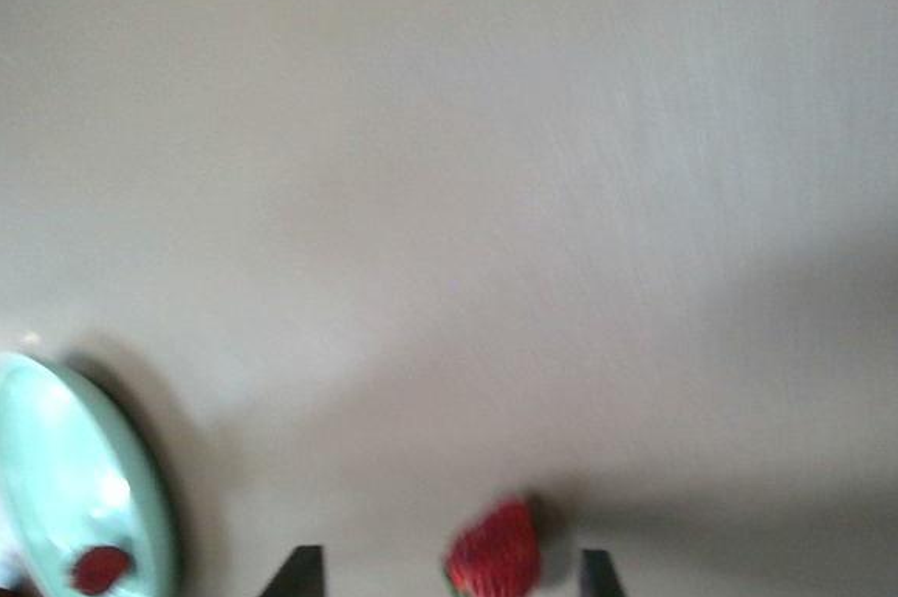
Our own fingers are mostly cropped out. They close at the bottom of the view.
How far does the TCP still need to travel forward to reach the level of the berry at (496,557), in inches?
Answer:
About 0.6 in, forward only.
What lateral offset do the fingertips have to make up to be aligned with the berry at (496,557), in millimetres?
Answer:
11 mm to the right.
